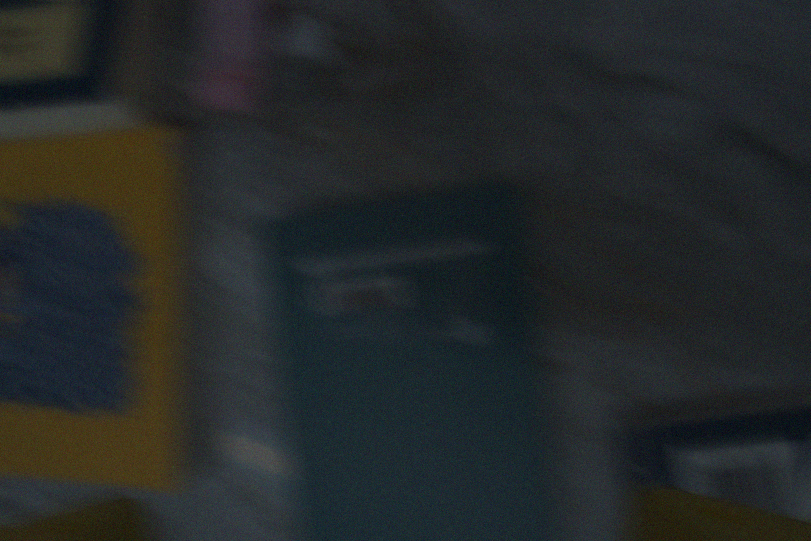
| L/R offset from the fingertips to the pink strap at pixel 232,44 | Left by 2in |
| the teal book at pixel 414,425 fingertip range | 4in |
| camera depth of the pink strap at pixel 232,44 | 8in |
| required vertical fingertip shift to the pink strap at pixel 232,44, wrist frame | Up by 3in |
